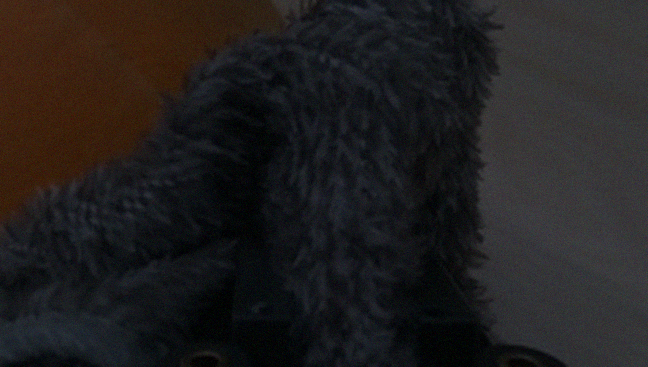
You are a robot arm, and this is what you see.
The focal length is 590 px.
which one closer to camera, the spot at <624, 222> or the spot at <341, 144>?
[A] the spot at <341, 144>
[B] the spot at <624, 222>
[A]
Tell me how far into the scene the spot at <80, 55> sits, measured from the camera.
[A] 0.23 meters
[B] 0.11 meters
[B]
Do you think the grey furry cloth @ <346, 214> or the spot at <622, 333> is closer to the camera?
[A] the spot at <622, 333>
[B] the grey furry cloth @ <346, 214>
[B]
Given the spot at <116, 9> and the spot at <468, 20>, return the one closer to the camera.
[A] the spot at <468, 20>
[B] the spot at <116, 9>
[A]
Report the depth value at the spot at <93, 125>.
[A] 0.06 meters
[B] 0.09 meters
[B]
